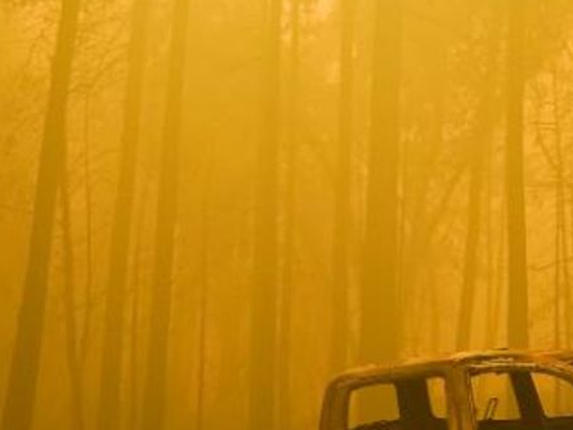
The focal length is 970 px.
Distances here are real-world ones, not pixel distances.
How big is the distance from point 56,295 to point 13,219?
3358 mm

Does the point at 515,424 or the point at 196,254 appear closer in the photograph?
the point at 515,424

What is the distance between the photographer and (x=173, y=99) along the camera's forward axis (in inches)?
745

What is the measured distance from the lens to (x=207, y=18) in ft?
90.7

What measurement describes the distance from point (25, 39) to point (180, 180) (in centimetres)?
606

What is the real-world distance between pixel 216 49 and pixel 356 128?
19.1 ft

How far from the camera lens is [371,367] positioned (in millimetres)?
7469

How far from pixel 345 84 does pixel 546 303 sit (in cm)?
1428

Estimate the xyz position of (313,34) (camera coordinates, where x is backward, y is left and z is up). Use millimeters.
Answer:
(-29350, -827, 5458)

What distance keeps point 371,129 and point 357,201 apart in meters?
14.8

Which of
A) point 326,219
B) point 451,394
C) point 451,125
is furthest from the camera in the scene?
point 326,219

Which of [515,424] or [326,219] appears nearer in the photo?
[515,424]

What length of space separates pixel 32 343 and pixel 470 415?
9.28 meters

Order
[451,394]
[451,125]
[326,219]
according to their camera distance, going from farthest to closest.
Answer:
[326,219]
[451,125]
[451,394]

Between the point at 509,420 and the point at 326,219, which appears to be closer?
the point at 509,420

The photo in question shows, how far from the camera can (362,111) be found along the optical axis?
3118cm

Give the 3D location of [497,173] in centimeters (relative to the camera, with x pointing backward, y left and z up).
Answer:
(-3360, -737, 146)

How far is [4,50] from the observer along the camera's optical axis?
29745 mm

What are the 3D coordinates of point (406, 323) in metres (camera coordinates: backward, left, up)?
(-36.02, -4.49, -4.07)

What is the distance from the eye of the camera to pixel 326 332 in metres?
37.6

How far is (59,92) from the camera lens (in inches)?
612

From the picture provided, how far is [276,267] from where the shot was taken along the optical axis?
21.2 meters

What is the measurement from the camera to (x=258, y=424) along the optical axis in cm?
2046
